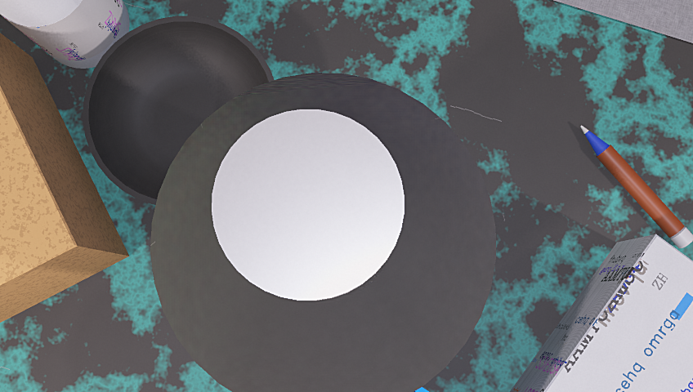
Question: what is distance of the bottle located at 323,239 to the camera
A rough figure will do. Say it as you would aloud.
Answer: twelve centimetres

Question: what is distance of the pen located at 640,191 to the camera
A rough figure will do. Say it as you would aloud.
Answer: forty-three centimetres

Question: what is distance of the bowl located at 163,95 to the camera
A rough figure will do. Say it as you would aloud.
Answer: forty-four centimetres

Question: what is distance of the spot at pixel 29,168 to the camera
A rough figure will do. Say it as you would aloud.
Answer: thirty-five centimetres

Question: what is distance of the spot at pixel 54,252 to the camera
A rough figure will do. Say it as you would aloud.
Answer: thirty-five centimetres

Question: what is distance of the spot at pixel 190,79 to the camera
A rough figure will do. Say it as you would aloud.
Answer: forty-four centimetres

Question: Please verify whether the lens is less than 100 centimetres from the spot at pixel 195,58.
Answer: yes

